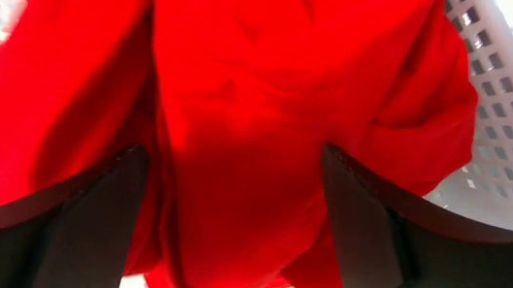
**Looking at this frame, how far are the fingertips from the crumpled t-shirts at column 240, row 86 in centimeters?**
Approx. 3.0 cm.

